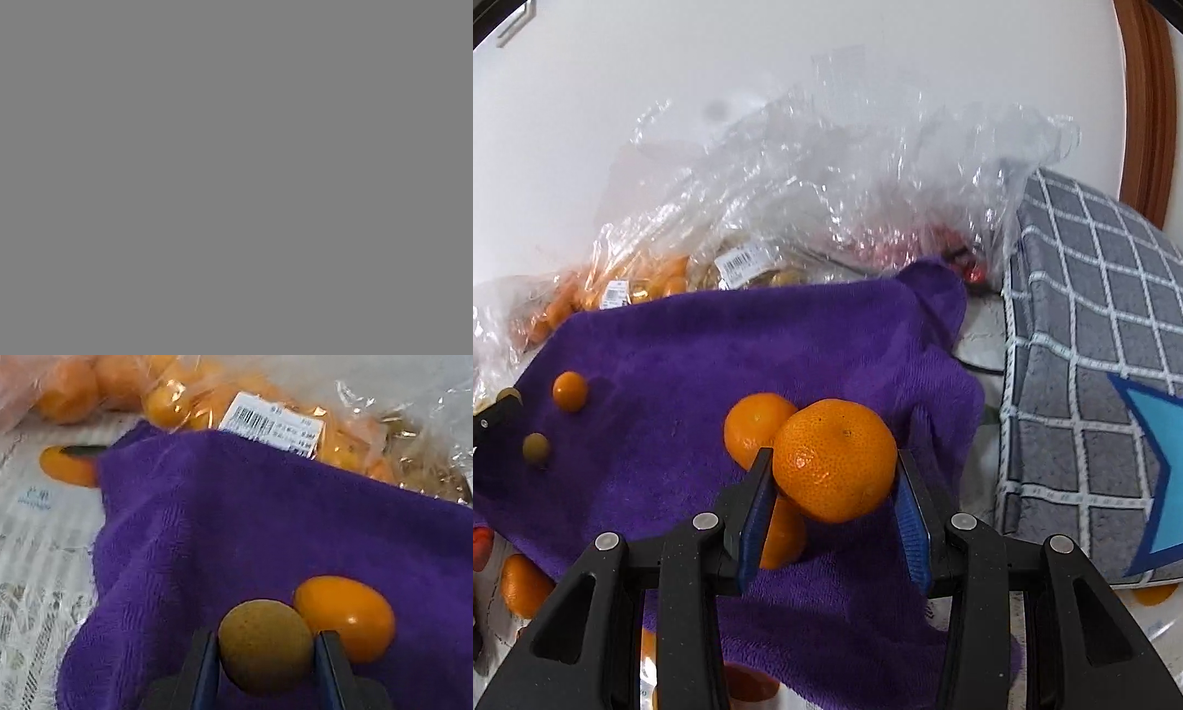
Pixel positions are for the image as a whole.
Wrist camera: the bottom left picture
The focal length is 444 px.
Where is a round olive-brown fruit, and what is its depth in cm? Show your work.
Pixel: (265, 654)
Opposite edges: (257, 599), (276, 692)
Size in the image = √((276 - 257)² + (692 - 599)²) = 95 px
Actual size ≈ 2.6 cm
Depth = focal length × actual size / size in the image = 444 × 2.6 / 95 = 12.2 cm
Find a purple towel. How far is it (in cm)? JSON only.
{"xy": [452, 579], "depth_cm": 24.1}
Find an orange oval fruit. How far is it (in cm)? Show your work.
Pixel: (348, 618)
Opposite edges: (305, 580), (390, 645)
Size in the image = √((390 - 305)² + (645 - 580)²) = 107 px
Actual size ≈ 4.2 cm
Depth = focal length × actual size / size in the image = 444 × 4.2 / 107 = 17.4 cm
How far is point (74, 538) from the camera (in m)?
0.181
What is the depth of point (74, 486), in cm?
20.3
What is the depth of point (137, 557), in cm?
14.5
